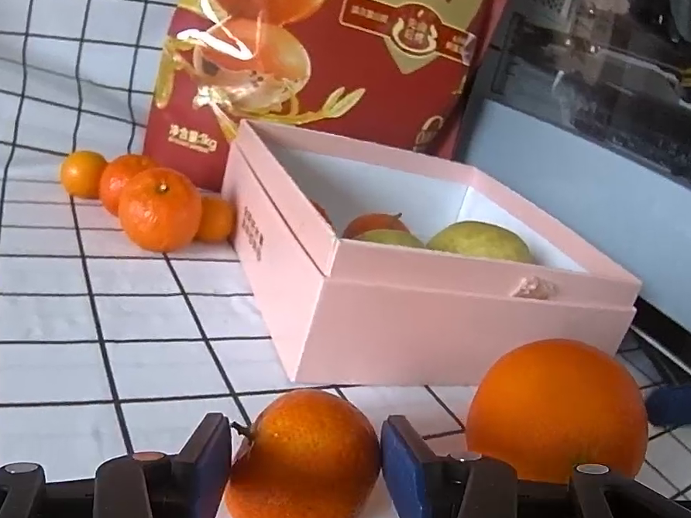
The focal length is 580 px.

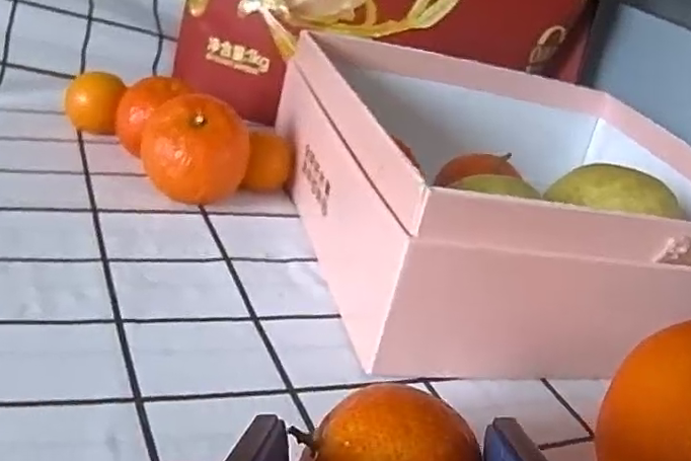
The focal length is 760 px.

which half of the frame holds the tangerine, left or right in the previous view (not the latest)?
left
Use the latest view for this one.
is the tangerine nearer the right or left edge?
left
